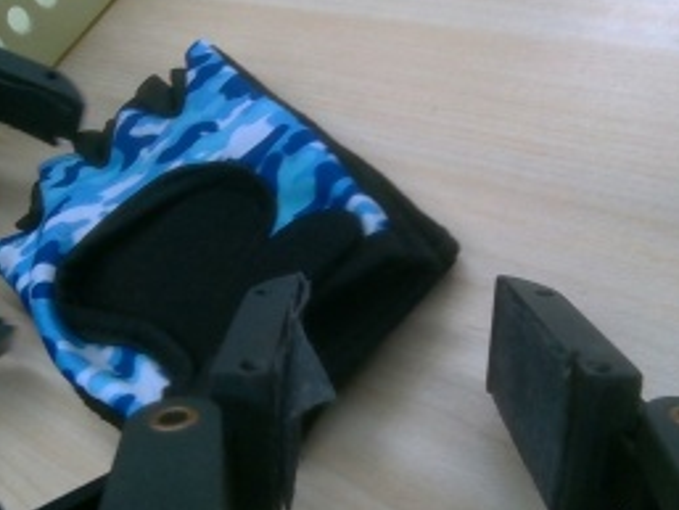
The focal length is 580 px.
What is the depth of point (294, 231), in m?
0.12
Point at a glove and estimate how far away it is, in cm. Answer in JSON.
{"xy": [207, 199], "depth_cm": 14.2}
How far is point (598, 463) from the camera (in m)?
0.07
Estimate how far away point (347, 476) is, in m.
0.12
